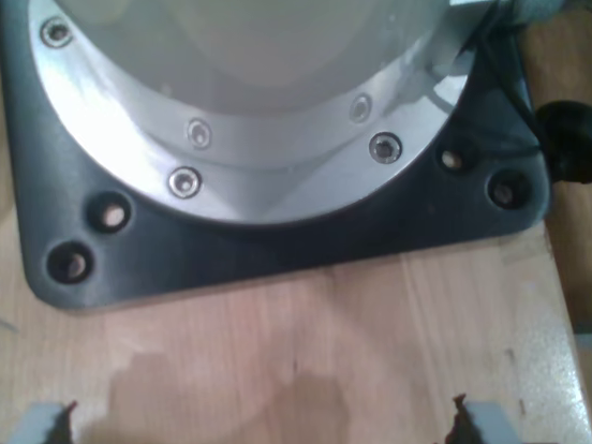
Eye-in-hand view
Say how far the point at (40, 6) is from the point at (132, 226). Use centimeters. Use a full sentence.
distance from the point at (40, 6) to the point at (132, 226) is roughly 6.3 cm
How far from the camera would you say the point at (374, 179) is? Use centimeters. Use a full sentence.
The photo places the point at (374, 179) at a depth of 17.0 cm.
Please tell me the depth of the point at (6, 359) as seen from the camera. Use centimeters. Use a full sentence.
Along the camera's viewing axis, the point at (6, 359) is 17.4 cm out.
